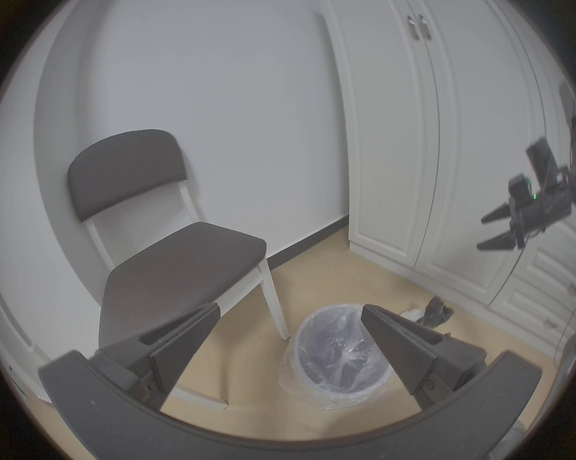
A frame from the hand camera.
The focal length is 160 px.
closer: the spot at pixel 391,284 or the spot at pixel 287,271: The spot at pixel 391,284
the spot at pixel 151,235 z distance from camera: 48.4cm
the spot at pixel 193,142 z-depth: 48.4cm
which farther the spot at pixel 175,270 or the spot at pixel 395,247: The spot at pixel 395,247
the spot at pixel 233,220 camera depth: 68.9cm
